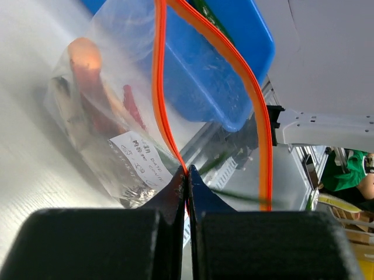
Determine whether the point at (295,190) or the point at (351,10) is closer to the camera. point at (351,10)
How do the point at (205,190) and the point at (220,9) compare, which is closer to the camera? point at (205,190)
How far off is the point at (95,258) from whoever took this picture in mm? Digits only. 30
How far is the point at (170,233) from me, looking through this camera in mm? Digits only. 46
